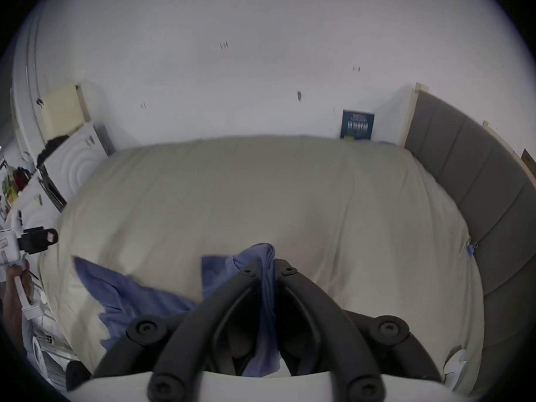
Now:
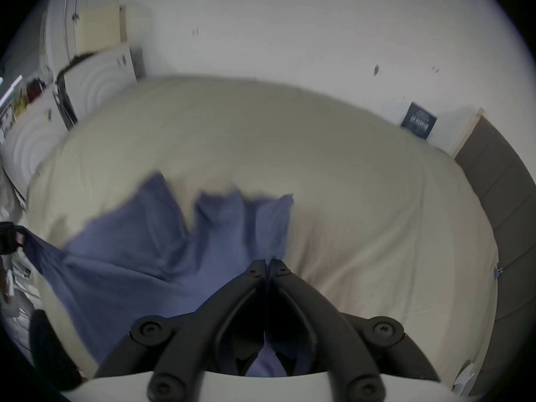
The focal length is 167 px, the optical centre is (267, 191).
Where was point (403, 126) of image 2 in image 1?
[342, 136]
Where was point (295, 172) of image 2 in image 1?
[224, 230]
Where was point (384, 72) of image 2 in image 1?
[307, 94]
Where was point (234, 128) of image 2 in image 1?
[183, 202]
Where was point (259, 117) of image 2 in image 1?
[200, 186]
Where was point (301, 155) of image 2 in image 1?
[229, 214]
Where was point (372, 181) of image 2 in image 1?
[290, 216]
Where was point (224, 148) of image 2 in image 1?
[176, 222]
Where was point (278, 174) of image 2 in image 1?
[212, 235]
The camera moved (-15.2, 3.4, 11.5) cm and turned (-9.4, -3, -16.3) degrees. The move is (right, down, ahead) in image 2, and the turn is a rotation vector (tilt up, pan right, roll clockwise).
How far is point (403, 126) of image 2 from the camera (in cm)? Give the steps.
In image 1: (342, 136)
Lens distortion: too large to triangulate
Depth ≈ 61.2 cm
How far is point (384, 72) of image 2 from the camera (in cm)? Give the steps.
In image 1: (307, 94)
Lens distortion: too large to triangulate
Depth ≈ 49.0 cm
